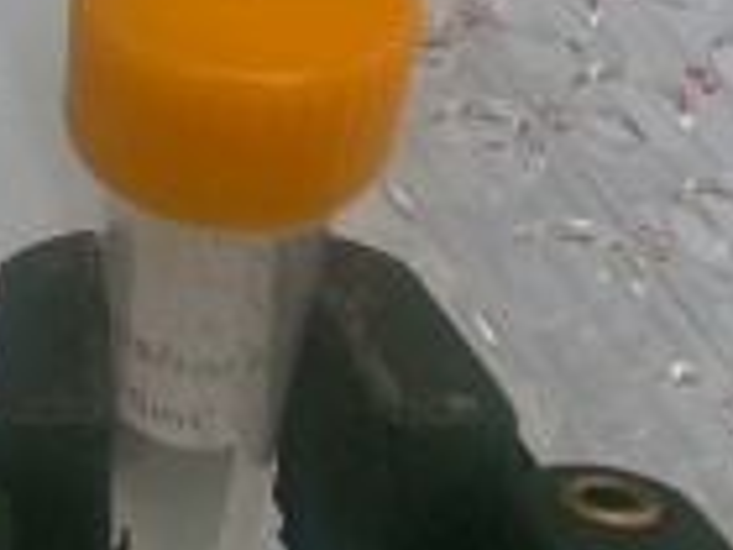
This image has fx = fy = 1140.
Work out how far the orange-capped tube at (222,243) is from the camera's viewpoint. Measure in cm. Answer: Roughly 6.8 centimetres from the viewpoint.
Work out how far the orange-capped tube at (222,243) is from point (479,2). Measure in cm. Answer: Estimated: 12.7 centimetres.
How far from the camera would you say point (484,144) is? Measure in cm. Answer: Point (484,144) sits about 16.7 centimetres away.
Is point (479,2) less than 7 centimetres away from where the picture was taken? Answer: No.
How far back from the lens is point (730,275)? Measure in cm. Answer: I'd say 15.7 centimetres.
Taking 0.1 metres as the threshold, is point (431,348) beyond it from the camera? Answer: No.
